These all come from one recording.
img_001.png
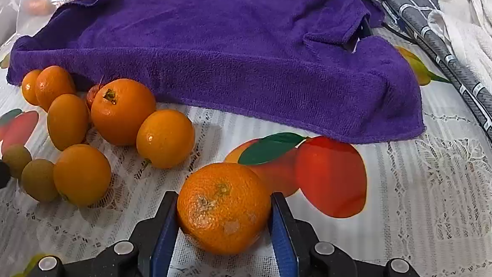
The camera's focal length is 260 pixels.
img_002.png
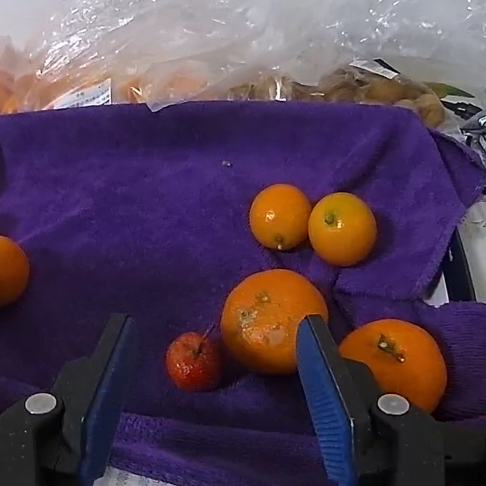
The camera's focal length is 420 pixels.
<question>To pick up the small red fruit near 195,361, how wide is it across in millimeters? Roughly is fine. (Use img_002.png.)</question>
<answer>24 mm</answer>
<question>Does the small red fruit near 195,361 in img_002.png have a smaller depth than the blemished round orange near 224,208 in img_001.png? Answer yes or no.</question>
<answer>No</answer>
